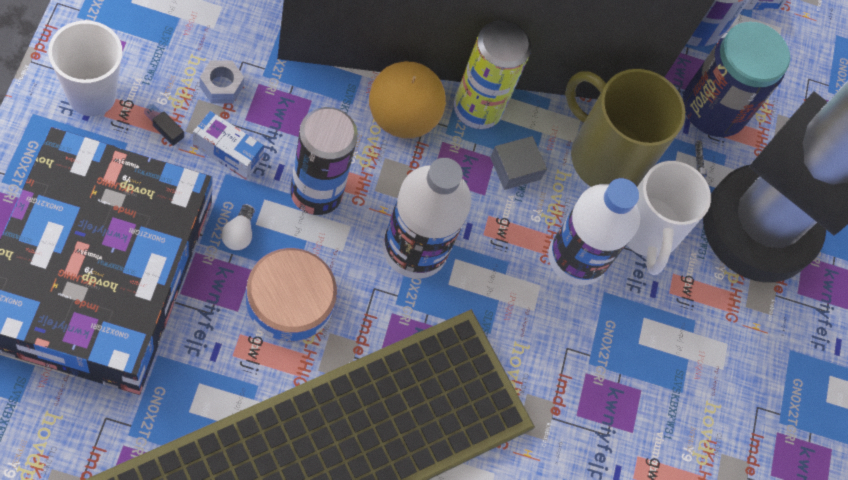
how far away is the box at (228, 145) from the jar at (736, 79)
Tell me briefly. About 0.51m, straight-line.
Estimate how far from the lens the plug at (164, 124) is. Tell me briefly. Maybe 1.28m.
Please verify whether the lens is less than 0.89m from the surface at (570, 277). no
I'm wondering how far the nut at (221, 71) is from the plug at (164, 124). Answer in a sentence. My estimate is 0.09m.
